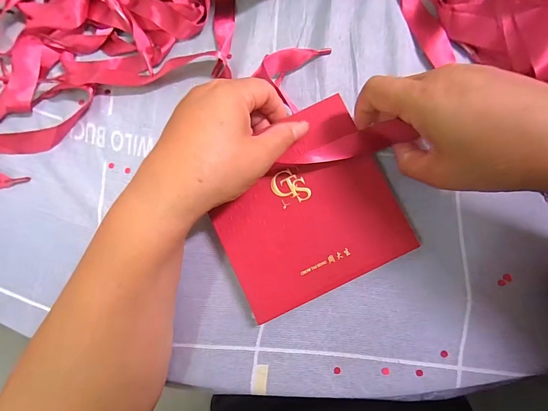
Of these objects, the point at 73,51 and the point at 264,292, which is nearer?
the point at 264,292

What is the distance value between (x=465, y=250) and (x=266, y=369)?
0.185 meters

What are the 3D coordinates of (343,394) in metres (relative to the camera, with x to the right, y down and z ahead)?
(0.054, 0.146, 0.241)

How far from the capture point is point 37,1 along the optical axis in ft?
1.041

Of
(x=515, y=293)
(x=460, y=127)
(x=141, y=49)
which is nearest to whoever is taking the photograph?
(x=460, y=127)

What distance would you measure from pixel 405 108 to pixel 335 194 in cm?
8.2

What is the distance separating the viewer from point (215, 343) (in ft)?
0.840

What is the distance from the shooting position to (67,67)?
291 millimetres

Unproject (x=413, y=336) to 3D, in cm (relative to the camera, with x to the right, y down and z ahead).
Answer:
(10.9, 10.2, 24.4)

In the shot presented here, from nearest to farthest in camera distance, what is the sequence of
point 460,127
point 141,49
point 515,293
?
1. point 460,127
2. point 515,293
3. point 141,49

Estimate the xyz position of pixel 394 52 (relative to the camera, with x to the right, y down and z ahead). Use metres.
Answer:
(0.107, -0.135, 0.277)

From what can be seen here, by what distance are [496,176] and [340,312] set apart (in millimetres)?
147

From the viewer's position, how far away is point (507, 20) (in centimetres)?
24.6

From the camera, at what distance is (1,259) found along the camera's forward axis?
0.961 feet

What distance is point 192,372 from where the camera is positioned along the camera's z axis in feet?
0.832

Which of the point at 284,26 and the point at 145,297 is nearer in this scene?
the point at 145,297

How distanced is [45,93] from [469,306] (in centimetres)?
42.3

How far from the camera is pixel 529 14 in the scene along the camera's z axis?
0.237 meters

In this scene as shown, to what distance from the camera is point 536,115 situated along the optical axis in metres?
0.160

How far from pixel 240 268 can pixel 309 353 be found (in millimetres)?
88

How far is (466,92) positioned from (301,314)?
191 millimetres

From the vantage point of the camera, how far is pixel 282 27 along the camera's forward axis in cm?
29.2

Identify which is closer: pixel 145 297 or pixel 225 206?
pixel 145 297
